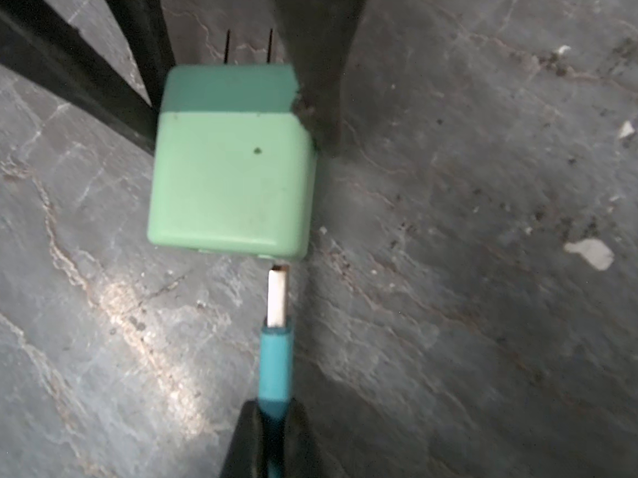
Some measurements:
distance camera the spot at pixel (456, 402)
About 4.4 inches

Taking depth into account, what's the distance between the spot at pixel (298, 384) and the spot at pixel (588, 292)?
About 3.4 inches

Estimate the distance between the camera and the spot at pixel (529, 431).
About 4.4 inches

What distance separates the spot at pixel (298, 384) from the camera?
About 4.3 inches

If I'm looking through this camera, how far away is the spot at pixel (6, 145)?
About 4.4 inches

Find the distance between the spot at pixel (576, 174) and the spot at pixel (529, 431).
About 2.8 inches

